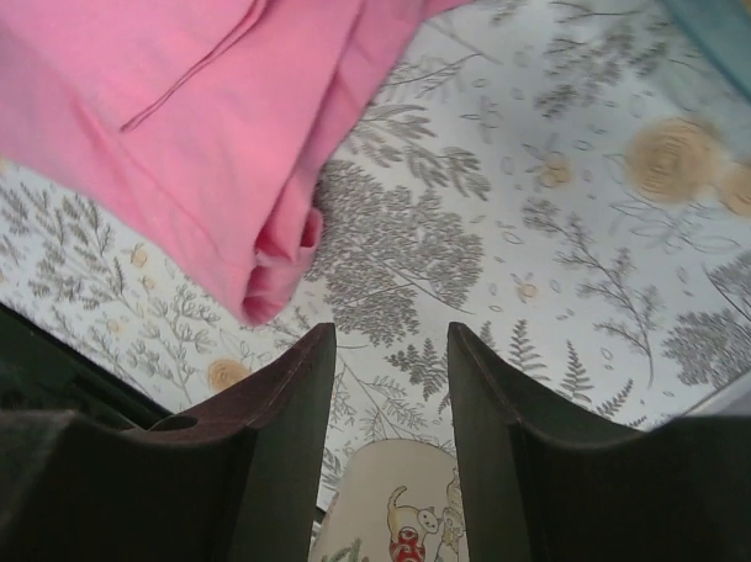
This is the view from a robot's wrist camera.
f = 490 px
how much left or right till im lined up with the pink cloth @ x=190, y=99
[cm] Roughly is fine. 10 to the left
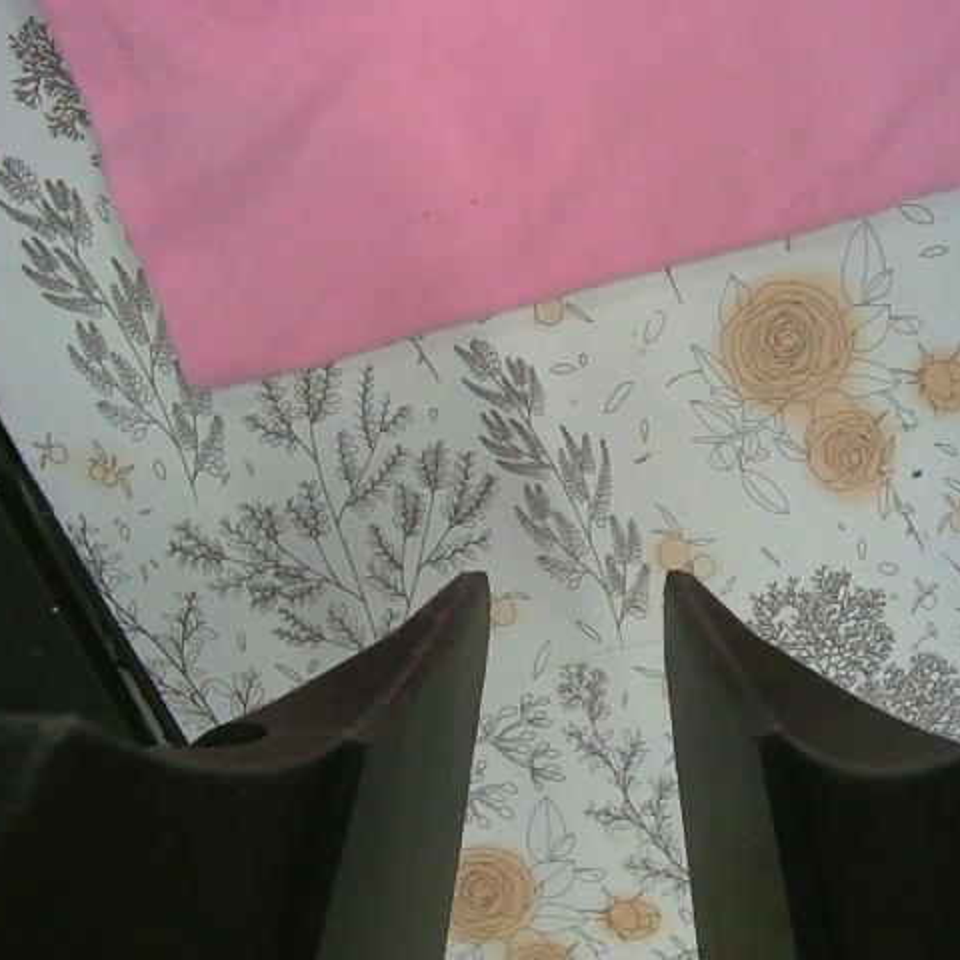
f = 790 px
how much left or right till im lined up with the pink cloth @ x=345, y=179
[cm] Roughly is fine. 7 to the left
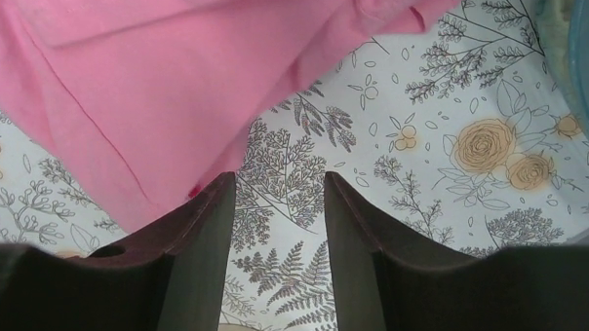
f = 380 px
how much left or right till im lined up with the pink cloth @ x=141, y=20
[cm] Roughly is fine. 7 to the left
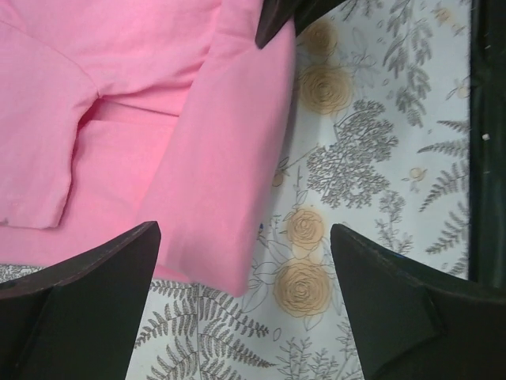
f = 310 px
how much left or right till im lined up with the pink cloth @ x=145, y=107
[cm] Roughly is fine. 7 to the left
